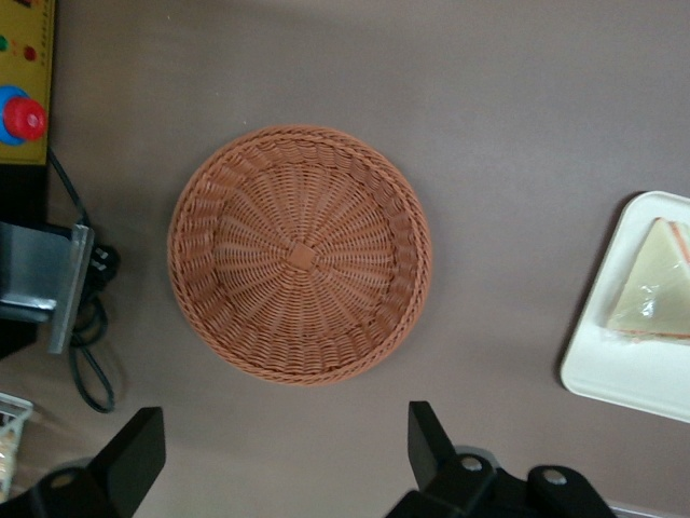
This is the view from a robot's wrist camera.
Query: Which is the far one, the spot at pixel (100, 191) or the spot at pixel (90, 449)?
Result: the spot at pixel (90, 449)
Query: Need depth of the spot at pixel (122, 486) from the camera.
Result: approx. 0.114 meters
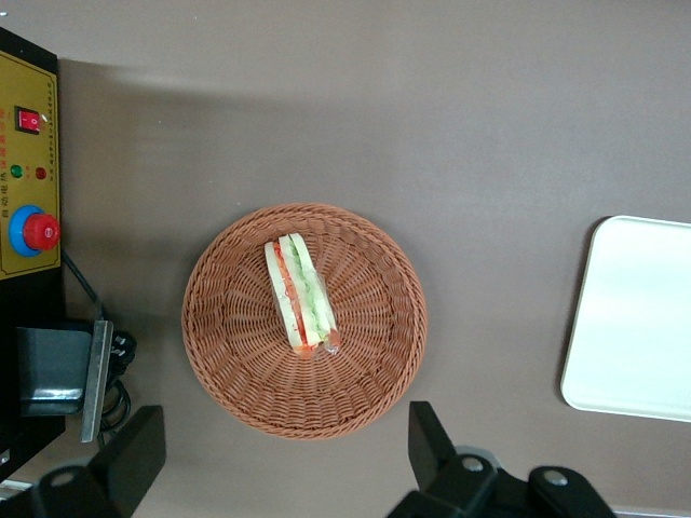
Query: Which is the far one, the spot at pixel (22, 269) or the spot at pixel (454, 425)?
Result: the spot at pixel (454, 425)
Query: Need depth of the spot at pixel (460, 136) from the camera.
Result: approx. 0.522 meters
